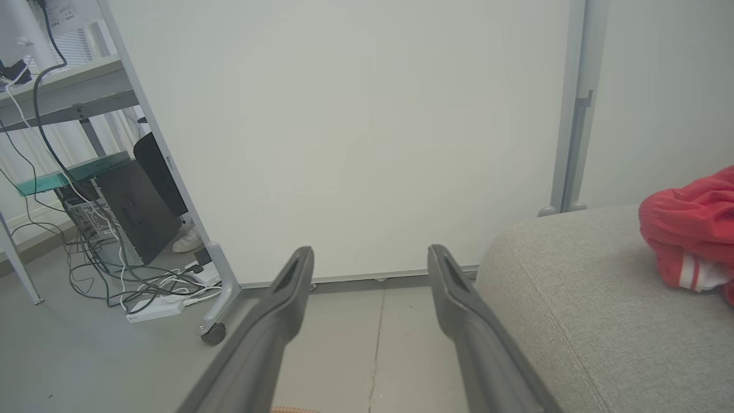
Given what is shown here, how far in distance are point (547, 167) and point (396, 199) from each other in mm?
361

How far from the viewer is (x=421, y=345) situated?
0.641m

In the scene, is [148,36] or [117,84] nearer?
[148,36]

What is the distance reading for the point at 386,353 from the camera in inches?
25.07

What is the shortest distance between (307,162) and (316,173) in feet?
0.110

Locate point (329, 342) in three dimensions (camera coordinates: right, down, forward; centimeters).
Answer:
(-8.8, 33.9, 69.1)

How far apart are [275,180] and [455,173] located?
1.465 ft

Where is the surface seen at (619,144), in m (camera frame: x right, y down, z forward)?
(0.570, -0.138, 0.607)

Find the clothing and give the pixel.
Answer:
(688, 229)

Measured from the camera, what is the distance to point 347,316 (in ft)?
2.504

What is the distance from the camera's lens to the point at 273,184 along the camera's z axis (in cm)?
71.8

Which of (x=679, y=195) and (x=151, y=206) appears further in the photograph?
(x=151, y=206)

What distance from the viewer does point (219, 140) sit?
26.58 inches

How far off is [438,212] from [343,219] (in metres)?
0.250

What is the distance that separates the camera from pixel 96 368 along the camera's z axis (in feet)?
2.410

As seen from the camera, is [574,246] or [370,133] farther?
[370,133]

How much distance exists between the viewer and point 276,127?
2.136 feet

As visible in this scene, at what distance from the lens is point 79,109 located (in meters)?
1.060
